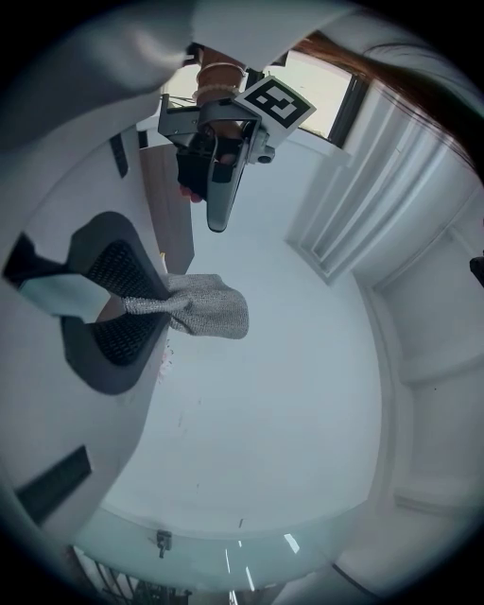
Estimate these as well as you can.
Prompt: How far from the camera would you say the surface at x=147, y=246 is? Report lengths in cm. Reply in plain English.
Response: The surface at x=147, y=246 lies at roughly 6.7 cm from the camera.

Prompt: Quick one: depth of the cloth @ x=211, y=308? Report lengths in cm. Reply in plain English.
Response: The depth at the cloth @ x=211, y=308 is 12.2 cm.

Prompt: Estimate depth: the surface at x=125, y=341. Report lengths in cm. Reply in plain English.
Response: Relative to the camera, the surface at x=125, y=341 sits at a depth of 6.8 cm.

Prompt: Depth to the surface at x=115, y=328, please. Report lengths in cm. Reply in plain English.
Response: The camera is separated from the surface at x=115, y=328 by 7.8 cm.

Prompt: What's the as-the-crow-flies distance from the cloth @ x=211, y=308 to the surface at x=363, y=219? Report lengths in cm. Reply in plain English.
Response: Going straight from the cloth @ x=211, y=308 to the surface at x=363, y=219 covers 152.4 cm.

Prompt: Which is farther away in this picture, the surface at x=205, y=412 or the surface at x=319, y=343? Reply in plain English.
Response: Out of the surface at x=205, y=412 and the surface at x=319, y=343, the one further from the camera is the surface at x=319, y=343.

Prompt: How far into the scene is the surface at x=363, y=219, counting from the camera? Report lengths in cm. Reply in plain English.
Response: The distance between the lens and the surface at x=363, y=219 is 89.7 cm.

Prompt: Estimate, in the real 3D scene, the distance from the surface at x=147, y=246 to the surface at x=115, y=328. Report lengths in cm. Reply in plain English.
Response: A straight line from the surface at x=147, y=246 to the surface at x=115, y=328 would be 6.0 cm long.

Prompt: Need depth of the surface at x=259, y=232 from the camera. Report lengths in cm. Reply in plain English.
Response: The photo places the surface at x=259, y=232 at a depth of 153.2 cm.

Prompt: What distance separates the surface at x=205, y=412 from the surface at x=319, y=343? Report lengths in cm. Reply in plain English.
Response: The estimated distance from the surface at x=319, y=343 to the surface at x=205, y=412 is 92.2 cm.

